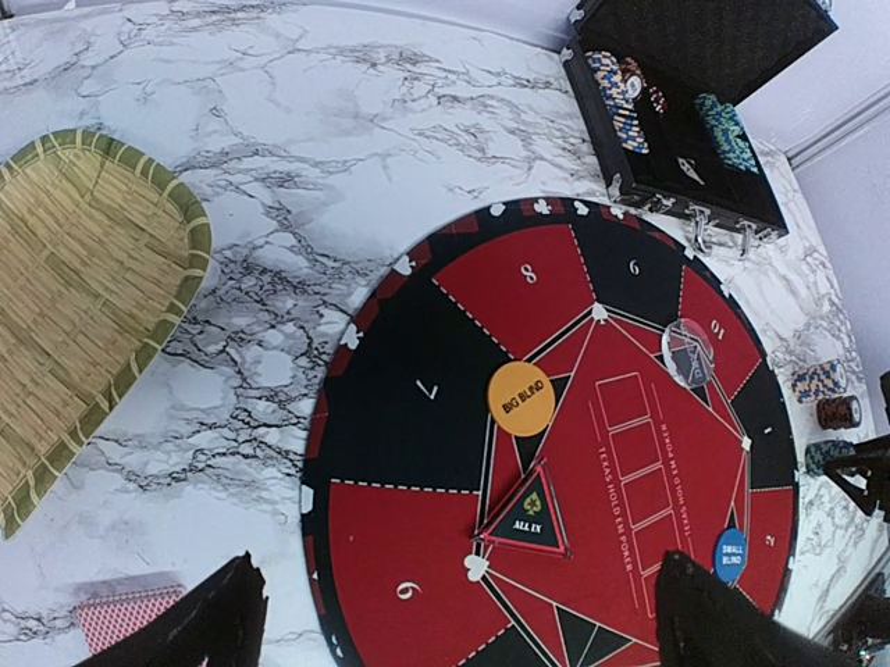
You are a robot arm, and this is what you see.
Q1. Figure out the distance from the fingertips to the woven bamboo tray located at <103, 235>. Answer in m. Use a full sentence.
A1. The gap between the jaw tips and the woven bamboo tray is about 0.27 meters.

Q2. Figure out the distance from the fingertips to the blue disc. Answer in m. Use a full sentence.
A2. The gap between the jaw tips and the blue disc is about 0.36 meters.

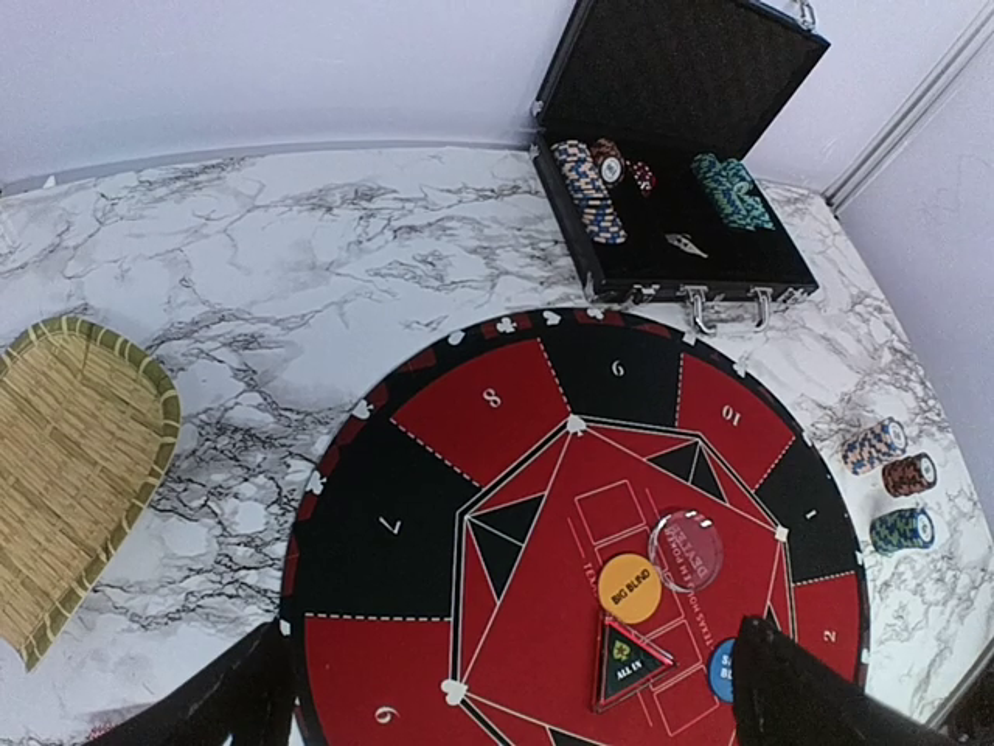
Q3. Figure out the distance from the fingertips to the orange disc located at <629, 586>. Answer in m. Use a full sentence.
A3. The gap between the jaw tips and the orange disc located at <629, 586> is about 0.27 meters.

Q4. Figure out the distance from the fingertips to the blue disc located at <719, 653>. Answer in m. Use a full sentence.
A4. The gap between the jaw tips and the blue disc located at <719, 653> is about 0.31 meters.

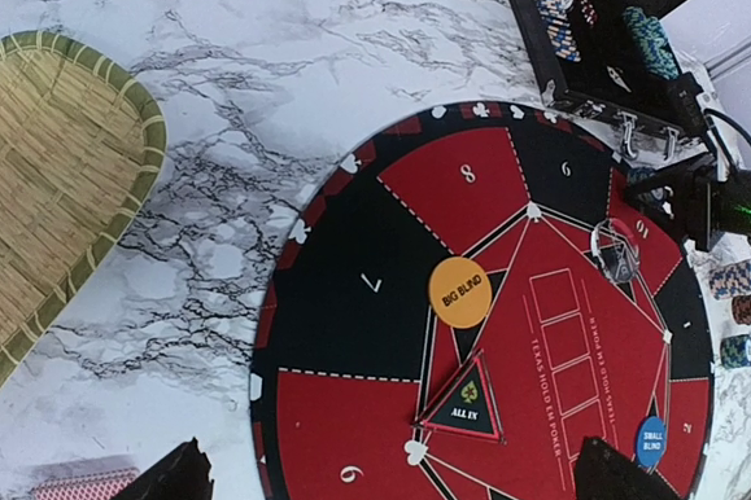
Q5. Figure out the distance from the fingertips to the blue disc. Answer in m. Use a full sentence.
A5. The gap between the jaw tips and the blue disc is about 0.36 meters.

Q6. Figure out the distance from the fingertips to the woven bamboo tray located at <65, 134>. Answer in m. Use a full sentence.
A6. The gap between the jaw tips and the woven bamboo tray is about 0.26 meters.

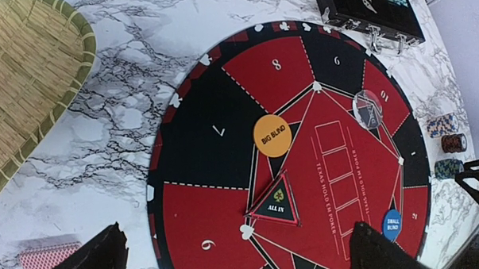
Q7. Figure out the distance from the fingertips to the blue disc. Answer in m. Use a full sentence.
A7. The gap between the jaw tips and the blue disc is about 0.36 meters.

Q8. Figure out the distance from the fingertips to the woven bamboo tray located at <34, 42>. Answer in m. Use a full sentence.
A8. The gap between the jaw tips and the woven bamboo tray is about 0.27 meters.

